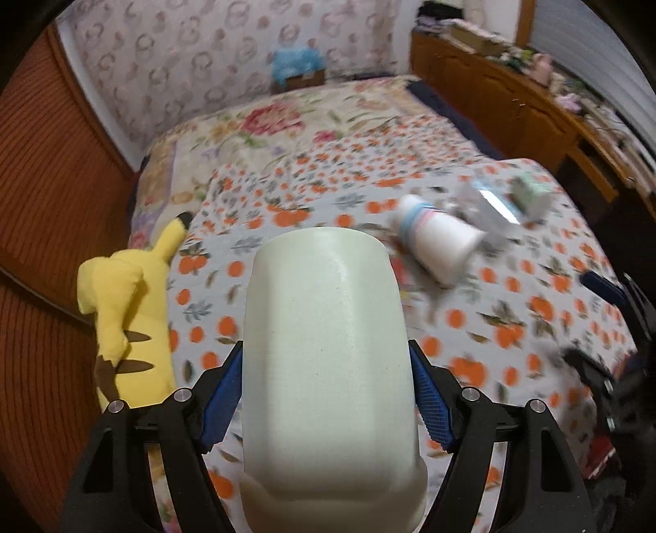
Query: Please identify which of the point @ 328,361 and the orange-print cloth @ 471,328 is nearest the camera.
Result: The point @ 328,361
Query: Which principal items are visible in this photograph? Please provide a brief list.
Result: Plush toy, bed, patterned cloth, bottles, cabinet, gripper
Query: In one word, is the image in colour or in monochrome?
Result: Colour
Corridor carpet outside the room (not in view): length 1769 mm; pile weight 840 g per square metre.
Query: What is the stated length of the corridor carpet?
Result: The stated length of the corridor carpet is 1769 mm.
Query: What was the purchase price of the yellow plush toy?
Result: Cannot be determined from the photo
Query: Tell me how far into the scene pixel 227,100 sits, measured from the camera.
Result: 145.0 cm
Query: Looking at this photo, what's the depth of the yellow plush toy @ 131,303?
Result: 37.2 cm
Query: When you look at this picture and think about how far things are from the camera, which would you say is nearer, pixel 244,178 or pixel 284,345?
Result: Pixel 284,345
